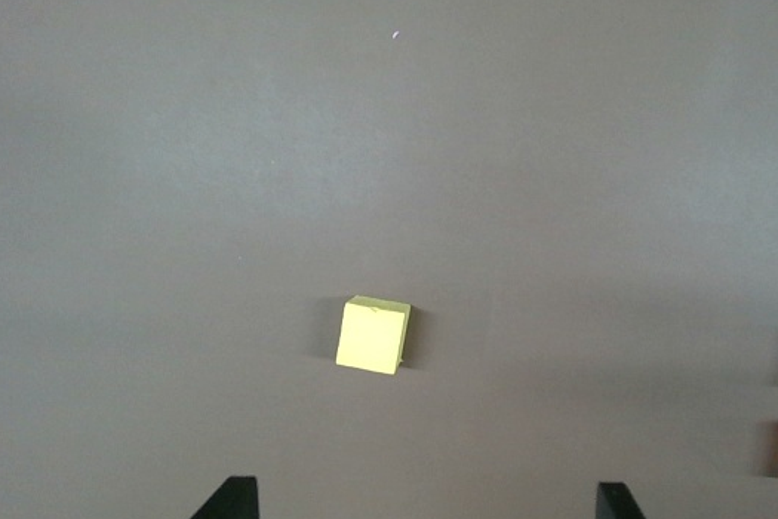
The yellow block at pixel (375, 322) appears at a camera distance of 22.2 inches.
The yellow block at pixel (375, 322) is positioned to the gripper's left.
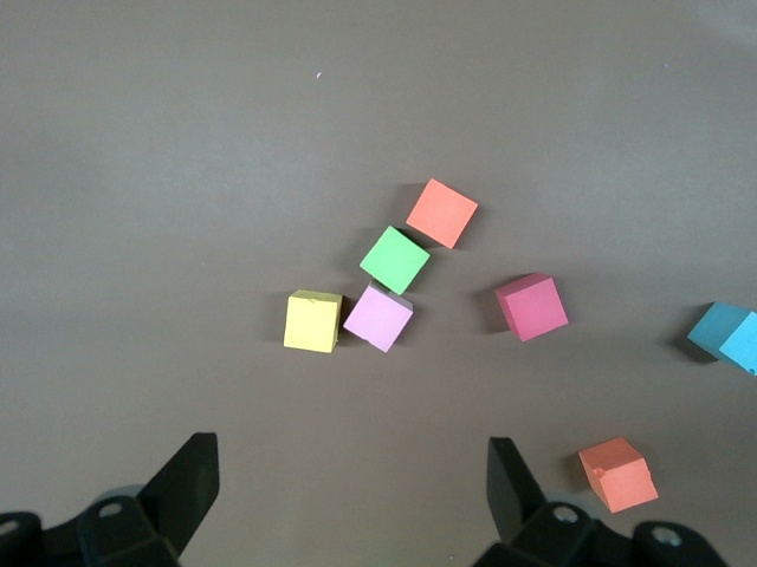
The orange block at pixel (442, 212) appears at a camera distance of 20.8 inches.
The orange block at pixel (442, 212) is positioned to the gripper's right.
